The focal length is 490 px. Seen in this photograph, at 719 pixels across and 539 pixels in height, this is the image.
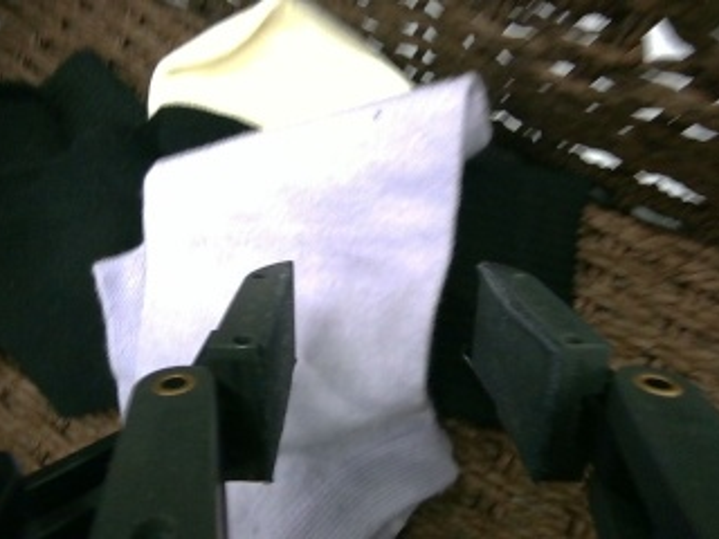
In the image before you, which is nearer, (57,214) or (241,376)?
(241,376)

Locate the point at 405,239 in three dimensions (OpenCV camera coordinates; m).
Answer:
(0.010, -0.007, 0.110)

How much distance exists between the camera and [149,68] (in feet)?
0.607

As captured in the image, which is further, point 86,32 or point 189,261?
point 86,32

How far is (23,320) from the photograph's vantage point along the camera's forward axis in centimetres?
13.7

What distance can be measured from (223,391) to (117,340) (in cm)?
7.7

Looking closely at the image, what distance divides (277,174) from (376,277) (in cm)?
3.4

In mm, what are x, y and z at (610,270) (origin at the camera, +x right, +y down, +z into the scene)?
(75, 0, 149)

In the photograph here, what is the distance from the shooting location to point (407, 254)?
0.110 metres

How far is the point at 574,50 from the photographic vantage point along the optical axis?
0.393 ft

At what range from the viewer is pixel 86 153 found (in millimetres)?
144

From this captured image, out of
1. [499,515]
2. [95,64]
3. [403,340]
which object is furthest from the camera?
[95,64]

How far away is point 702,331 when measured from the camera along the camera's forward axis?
141 millimetres

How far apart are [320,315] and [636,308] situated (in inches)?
3.95

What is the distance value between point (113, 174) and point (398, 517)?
12.4cm

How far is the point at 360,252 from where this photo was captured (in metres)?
0.113

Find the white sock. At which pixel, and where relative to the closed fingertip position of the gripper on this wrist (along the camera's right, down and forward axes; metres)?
(320, 250), offset (-0.014, -0.011, -0.005)

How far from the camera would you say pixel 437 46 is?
143mm
